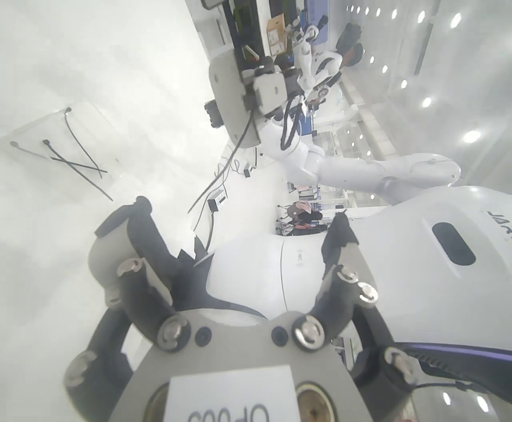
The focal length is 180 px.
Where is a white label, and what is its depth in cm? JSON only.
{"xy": [260, 395], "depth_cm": 4.4}
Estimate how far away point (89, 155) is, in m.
0.258
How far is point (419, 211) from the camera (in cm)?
31.3
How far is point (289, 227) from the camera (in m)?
3.933
